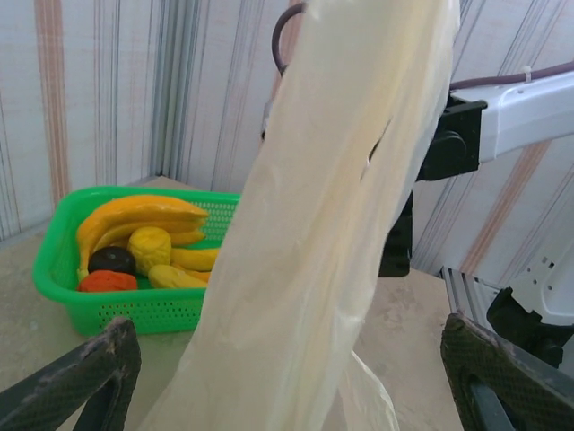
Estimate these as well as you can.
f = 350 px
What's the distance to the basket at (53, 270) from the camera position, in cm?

The camera's distance to the basket at (53, 270) comes out to 39.2 cm.

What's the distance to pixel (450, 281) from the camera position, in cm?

The camera's distance to pixel (450, 281) comes out to 74.7 cm.

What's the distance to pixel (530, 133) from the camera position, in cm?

The camera's distance to pixel (530, 133) comes out to 30.0 cm.

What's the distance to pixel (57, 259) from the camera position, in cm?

The camera's distance to pixel (57, 259) comes out to 41.2 cm.

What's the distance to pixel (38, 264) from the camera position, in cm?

The camera's distance to pixel (38, 264) comes out to 38.1 cm.

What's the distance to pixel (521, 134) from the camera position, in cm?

The camera's distance to pixel (521, 134) comes out to 29.8 cm.

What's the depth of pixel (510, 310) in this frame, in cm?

Along the camera's viewing axis, pixel (510, 310) is 44.6 cm out.

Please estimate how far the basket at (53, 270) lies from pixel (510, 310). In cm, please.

Between the basket at (53, 270) and pixel (510, 310), the distance is 56.0 cm.

